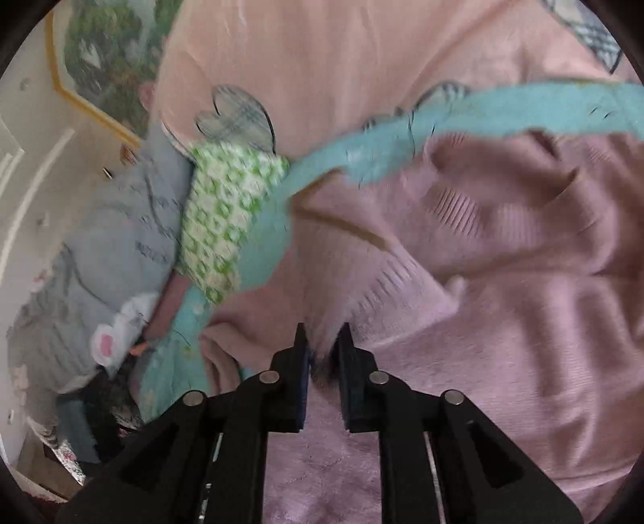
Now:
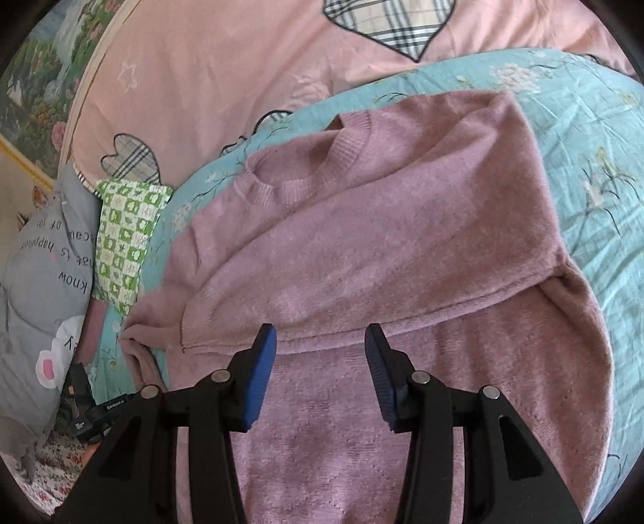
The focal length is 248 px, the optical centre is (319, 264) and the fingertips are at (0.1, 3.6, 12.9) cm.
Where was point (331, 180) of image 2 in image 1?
[569, 234]
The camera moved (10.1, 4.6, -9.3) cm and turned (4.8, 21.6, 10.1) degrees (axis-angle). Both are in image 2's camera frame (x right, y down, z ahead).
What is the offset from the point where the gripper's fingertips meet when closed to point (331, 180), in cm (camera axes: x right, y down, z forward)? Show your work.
In image 1: (569, 234)
Lens distortion: too large to triangulate
Depth ≈ 24.0 cm
Right of the camera ≈ 1.3 cm
Down from the camera ≈ -8.5 cm
Offset = (right, down, depth) - fingertips = (1.3, -8.5, 24.0) - (0.1, 3.6, 12.9) = (1.2, -12.1, 11.1) cm
Between the fingers? no
